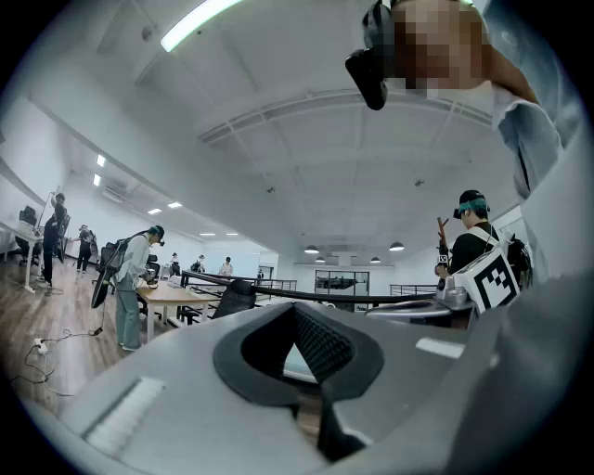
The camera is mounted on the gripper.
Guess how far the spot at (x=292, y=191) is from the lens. 14.0 ft
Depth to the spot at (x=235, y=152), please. 9.1 ft
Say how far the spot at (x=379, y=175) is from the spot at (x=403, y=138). 3.9 ft
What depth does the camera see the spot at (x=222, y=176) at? 9.3 ft
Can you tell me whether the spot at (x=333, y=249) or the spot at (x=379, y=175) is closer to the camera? the spot at (x=379, y=175)
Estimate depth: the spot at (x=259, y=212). 14.3 ft
